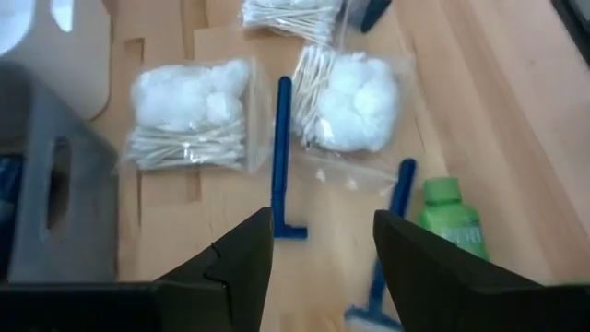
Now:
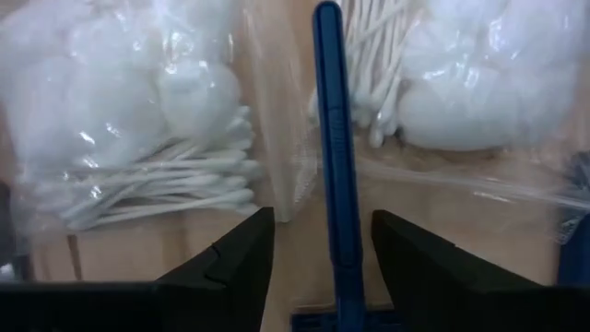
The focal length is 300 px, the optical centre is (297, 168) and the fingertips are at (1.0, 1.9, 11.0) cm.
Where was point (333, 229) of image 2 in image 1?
[273, 174]
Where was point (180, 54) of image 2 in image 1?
[218, 91]
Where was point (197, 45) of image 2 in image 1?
[226, 88]
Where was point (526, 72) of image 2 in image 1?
[370, 116]
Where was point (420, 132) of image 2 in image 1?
[323, 140]
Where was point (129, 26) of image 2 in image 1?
[200, 78]
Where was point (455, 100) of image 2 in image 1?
[338, 126]
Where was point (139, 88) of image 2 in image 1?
[198, 102]
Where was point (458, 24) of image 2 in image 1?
[342, 93]
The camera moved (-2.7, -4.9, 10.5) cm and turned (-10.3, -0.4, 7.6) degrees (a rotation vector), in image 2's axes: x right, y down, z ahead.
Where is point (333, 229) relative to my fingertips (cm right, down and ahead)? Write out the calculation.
In image 1: (273, 174)
Lens distortion: small
With the camera's turn undone = (273, 174) rotated by (10.3, 0.4, -7.6) degrees = (272, 123)
Shift in y = 123 - 229 = -106 px
Pixels from centre = 123 - 168 = -45 px
Depth = (focal length · move down - pixels from centre · move ahead) / shift = (300 · (-4.9) - (-45) · 10.5) / (-106) = (-1470 - (-472.5)) / (-106) = -997.5 / (-106) = 9.4 cm
Right of the camera = (x - centre x) · depth / focal length = (333 - 297) · 9.4 / 300 = 1.1 cm
Down from the camera = (y - centre y) · depth / focal length = (229 - 168) · 9.4 / 300 = 1.9 cm
Offset = (right, down, depth) - fingertips = (1.1, 1.9, 9.4) - (1.0, 1.9, 11.0) = (0.1, 0.0, -1.6) cm
Between the fingers? yes
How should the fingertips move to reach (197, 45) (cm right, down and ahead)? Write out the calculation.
In image 1: (226, 88)
Lens distortion: small, but the parallax is too slight for a reliable depth
Depth ≈ 10.0 cm
Right of the camera = (x - centre x) · depth / focal length = (197 - 297) · 10.0 / 300 = -3.3 cm
Down from the camera = (y - centre y) · depth / focal length = (45 - 168) · 10.0 / 300 = -4.1 cm
Offset = (right, down, depth) - fingertips = (-3.3, -4.1, 10.0) - (1.0, 1.9, 11.0) = (-4.3, -6.0, -1.0) cm
Between the fingers? no
